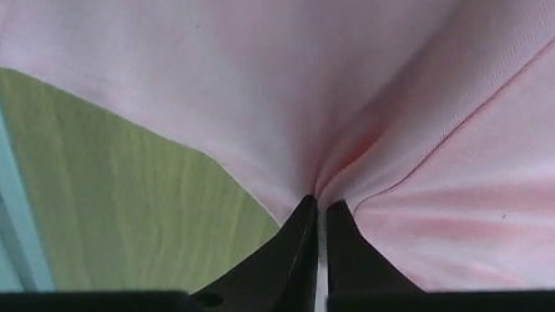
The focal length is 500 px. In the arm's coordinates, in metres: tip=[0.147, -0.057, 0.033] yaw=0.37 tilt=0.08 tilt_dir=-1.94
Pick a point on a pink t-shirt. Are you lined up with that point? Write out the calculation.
Pink t-shirt: pixel (464, 35)
Where the gripper would land: (325, 173)
Offset right in the picture ≈ 0.033 m
Offset up in the picture ≈ 0.056 m
Picture right, in the arm's axes = (cos(yaw), sin(yaw)) = (cos(0.37), sin(0.37)) = (0.932, 0.362)
Picture up, in the arm's axes = (-sin(yaw), cos(yaw)) = (-0.362, 0.932)
Move = offset right · picture right + offset up · picture up = 0.033 · (0.932, 0.362) + 0.056 · (-0.362, 0.932) = (0.010, 0.064) m
Target = tip + move = (0.147, -0.057) + (0.010, 0.064) = (0.157, 0.007) m
Distance to move = √(0.010² + 0.064²) = 0.065 m
Lined up (within 0.02 m)? 0.065 ≥ 0.02, so no
